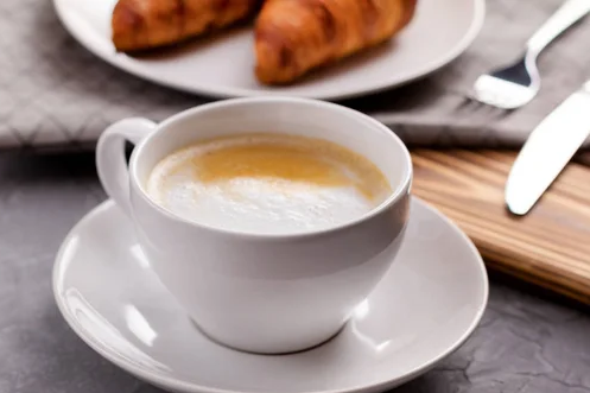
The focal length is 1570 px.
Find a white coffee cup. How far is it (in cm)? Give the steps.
Position in the image: (248, 262)
Edges: (99, 170), (386, 270)
Span in the image = √((386 − 99)² + (270 − 170)²) = 304 px
Real span ≈ 10.5 cm
Distance = focal length × real span / span in the image = 1570 × 10.5 / 304 = 54.2 cm
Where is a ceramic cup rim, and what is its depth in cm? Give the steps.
Position in the image: (276, 236)
Edges: (131, 163), (411, 170)
Span in the image = √((411 − 131)² + (170 − 163)²) = 280 px
Real span ≈ 9.7 cm
Distance = focal length × real span / span in the image = 1570 × 9.7 / 280 = 54.4 cm
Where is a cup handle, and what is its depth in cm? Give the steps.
Position in the image: (116, 157)
Edges: (110, 197), (127, 119)
Span in the image = √((127 − 110)² + (197 − 119)²) = 80 px
Real span ≈ 3.1 cm
Distance = focal length × real span / span in the image = 1570 × 3.1 / 80 = 60.8 cm
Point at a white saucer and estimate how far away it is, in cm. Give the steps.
Position in the image: (278, 381)
Edges: (61, 310), (477, 321)
Span in the image = √((477 − 61)² + (321 − 310)²) = 416 px
Real span ≈ 15.0 cm
Distance = focal length × real span / span in the image = 1570 × 15.0 / 416 = 56.6 cm
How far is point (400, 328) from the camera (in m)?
0.568
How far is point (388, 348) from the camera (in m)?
0.557
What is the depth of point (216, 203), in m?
0.560
